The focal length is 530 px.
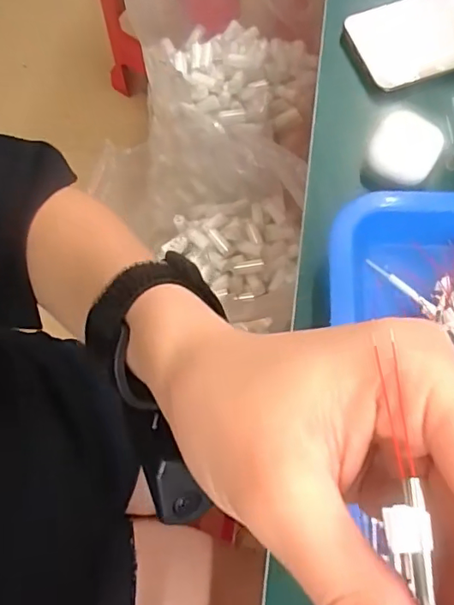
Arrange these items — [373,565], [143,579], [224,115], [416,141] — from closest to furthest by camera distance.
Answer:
[373,565] → [416,141] → [143,579] → [224,115]

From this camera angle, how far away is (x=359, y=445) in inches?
4.86

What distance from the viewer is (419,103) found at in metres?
0.387

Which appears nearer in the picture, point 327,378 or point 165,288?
point 327,378

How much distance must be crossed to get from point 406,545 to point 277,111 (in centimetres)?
83.2

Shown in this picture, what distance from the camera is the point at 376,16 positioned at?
1.323 ft

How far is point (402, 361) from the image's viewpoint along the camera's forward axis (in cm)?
11.6

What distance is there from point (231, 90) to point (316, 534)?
0.799 m

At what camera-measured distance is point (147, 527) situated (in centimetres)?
52.9

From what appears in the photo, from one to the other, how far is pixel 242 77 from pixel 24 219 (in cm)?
62.9

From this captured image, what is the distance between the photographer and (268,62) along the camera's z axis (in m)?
0.870

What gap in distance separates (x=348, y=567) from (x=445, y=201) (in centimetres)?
26.6

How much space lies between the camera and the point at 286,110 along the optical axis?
0.844 m

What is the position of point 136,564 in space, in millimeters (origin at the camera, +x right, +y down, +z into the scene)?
(-81, 238, 493)

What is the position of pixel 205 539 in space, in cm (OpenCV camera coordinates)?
(-2.1, 24.4, 55.2)

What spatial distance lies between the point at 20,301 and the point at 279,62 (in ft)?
2.369

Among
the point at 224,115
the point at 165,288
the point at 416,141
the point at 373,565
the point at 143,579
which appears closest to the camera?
the point at 373,565

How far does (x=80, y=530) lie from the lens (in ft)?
1.483

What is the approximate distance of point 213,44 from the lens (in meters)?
0.853

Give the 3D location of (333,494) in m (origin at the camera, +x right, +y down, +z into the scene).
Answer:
(0.024, 0.042, 0.116)

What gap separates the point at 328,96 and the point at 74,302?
0.573 metres

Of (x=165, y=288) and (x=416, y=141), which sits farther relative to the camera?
(x=416, y=141)

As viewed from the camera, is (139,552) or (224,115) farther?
(224,115)
